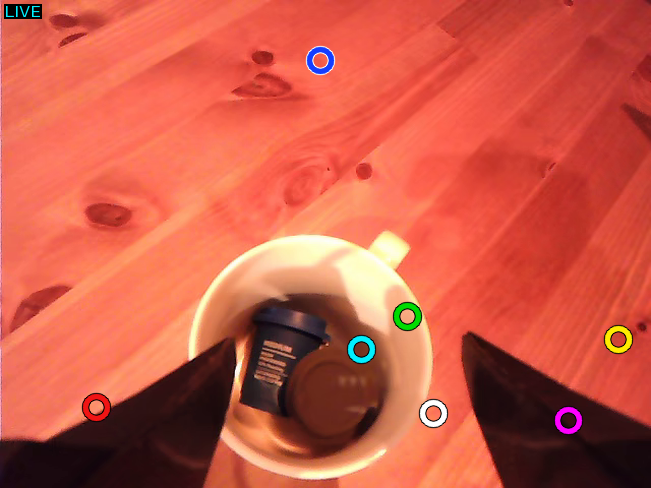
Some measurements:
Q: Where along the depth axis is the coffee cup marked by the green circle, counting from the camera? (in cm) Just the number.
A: 16.9
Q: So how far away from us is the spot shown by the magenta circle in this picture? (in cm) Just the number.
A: 8.0
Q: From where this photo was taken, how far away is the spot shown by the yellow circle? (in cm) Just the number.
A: 26.8
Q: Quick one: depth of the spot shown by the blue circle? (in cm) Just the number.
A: 32.7
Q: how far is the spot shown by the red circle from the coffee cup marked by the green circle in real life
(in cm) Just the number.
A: 14.8
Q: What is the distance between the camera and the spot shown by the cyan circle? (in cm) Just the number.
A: 20.9
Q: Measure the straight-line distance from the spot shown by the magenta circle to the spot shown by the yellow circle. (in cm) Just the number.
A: 22.8
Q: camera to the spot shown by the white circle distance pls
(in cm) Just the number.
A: 23.2
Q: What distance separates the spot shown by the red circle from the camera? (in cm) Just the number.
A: 20.9
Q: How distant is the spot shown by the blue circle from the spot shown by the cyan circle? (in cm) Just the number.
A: 21.6
